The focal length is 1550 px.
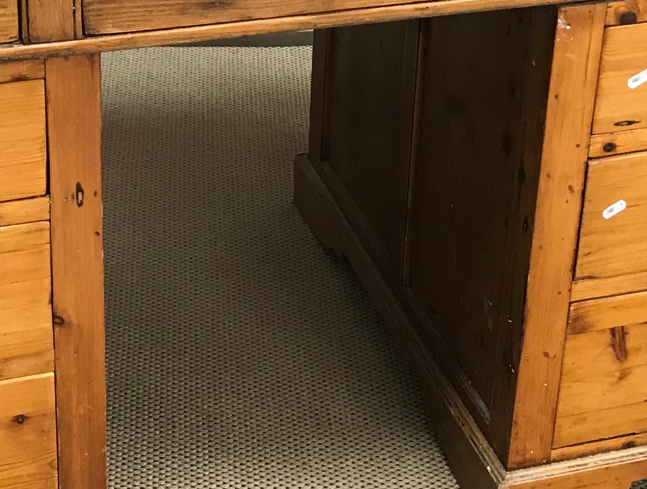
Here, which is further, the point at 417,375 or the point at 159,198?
the point at 159,198

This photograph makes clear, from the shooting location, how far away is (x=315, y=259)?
8.20ft

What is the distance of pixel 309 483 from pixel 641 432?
0.43 meters

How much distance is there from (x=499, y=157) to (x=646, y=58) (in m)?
0.23

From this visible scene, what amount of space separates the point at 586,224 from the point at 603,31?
24cm

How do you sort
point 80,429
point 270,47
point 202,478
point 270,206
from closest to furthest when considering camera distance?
1. point 80,429
2. point 202,478
3. point 270,206
4. point 270,47

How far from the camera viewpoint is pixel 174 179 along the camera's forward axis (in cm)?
268

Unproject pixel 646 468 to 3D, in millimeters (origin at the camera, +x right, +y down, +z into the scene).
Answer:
(405, 280, 1999)

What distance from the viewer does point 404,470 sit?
2.09 metres

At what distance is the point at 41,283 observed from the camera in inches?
64.5

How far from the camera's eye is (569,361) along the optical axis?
6.24 ft

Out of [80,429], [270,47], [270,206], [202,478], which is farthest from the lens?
[270,47]

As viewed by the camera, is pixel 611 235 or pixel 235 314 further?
pixel 235 314

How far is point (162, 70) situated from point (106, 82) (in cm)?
12

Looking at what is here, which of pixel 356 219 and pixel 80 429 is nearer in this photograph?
pixel 80 429

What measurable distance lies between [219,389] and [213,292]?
0.23 m

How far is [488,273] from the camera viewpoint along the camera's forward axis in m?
1.94

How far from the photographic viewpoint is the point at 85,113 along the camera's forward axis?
1.55 m

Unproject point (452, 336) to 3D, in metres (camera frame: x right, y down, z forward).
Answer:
(0.17, 0.12, 2.10)

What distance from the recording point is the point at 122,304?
237cm

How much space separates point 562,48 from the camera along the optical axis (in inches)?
66.3

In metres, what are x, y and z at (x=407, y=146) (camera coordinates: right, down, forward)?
(0.12, -0.14, 2.15)

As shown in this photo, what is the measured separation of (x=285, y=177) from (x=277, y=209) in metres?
0.10
